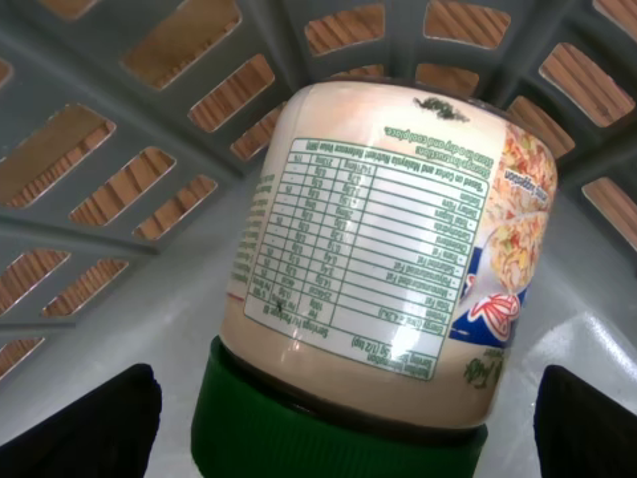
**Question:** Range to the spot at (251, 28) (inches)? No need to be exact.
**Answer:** The spot at (251, 28) sits about 3 in away.

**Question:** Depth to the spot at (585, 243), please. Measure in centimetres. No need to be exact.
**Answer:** Maybe 13 cm.

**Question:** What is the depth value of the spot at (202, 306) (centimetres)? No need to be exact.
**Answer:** It's 15 cm away.

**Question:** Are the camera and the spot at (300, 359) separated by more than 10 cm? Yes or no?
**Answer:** No

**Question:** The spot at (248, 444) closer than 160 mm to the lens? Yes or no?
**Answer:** Yes

